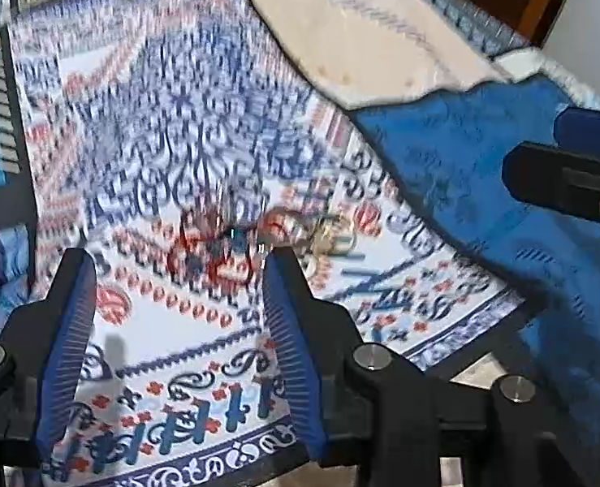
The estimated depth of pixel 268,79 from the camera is 24.9 centimetres.
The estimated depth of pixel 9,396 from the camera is 7.0 centimetres.
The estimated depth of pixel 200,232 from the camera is 18.7 centimetres.
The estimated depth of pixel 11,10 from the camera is 31.2 centimetres.
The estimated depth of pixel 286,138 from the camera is 22.3 centimetres.
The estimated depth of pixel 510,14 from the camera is 168.9 centimetres.
